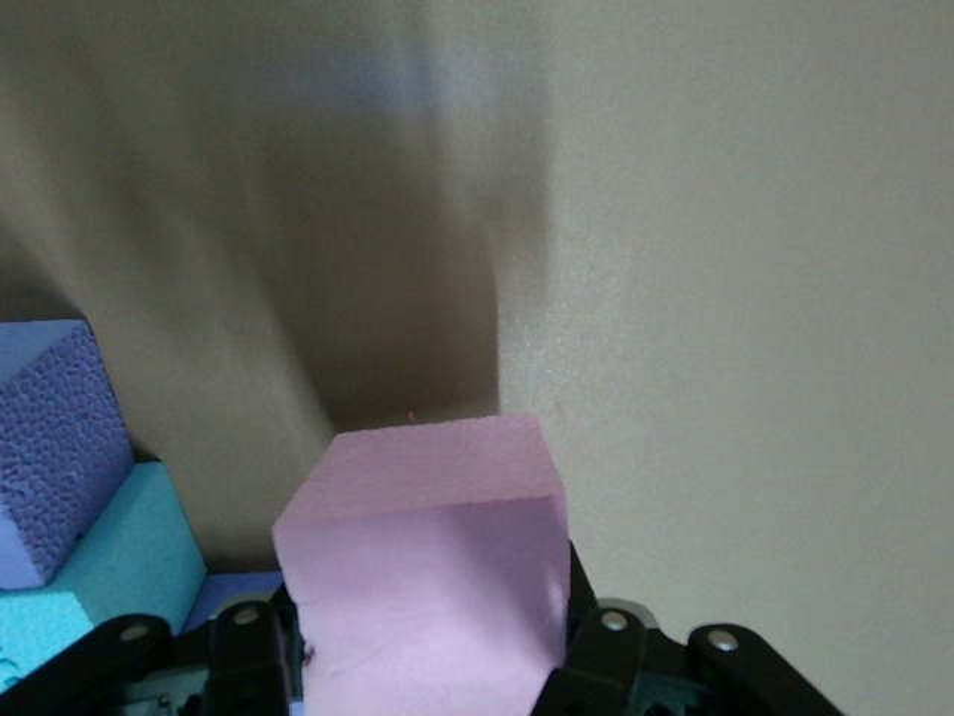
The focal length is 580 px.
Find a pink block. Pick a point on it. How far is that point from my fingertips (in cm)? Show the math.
Where the fingertips would meet: at (445, 583), depth ≈ 16.4 cm
Pink block: at (422, 543), depth ≈ 11.4 cm
Ahead = object depth - fingertip depth = 11.4 - 16.4 = -5.0 cm
Right of the fingertips ≈ -0.1 cm
Down from the fingertips ≈ -2.7 cm
Straight-line distance = √(ahead² + right² + down²) = √((-5.0)² + (-0.1)² + (-2.7)²) = 5.7 cm
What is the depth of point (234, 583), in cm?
24.0
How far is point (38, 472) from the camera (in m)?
0.16
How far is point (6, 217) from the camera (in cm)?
17.2
